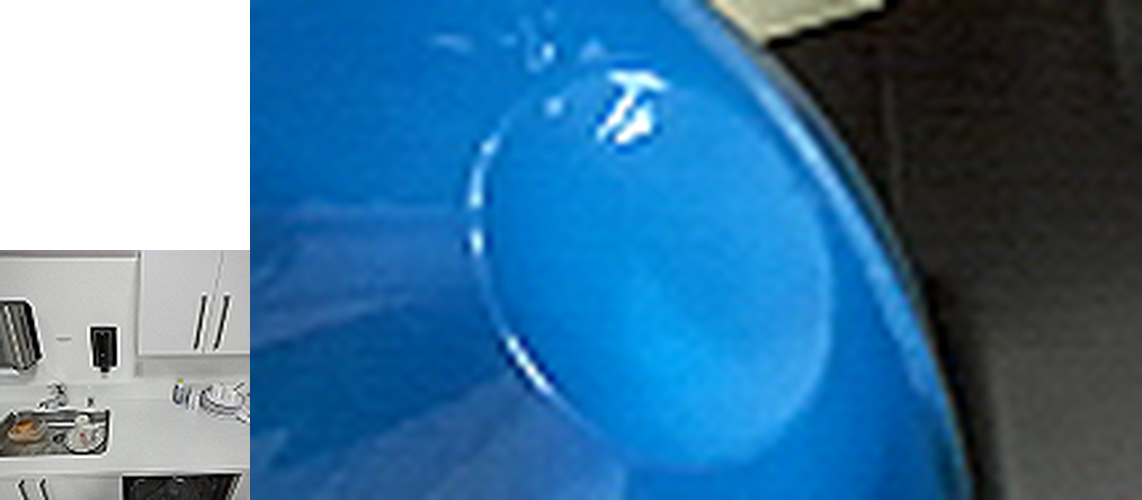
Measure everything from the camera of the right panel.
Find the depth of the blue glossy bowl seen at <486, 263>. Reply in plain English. Estimated at 20.3 cm.
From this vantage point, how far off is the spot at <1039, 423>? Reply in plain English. Its depth is about 38.8 cm.
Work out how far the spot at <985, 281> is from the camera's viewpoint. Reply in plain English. It's 41.0 cm away.
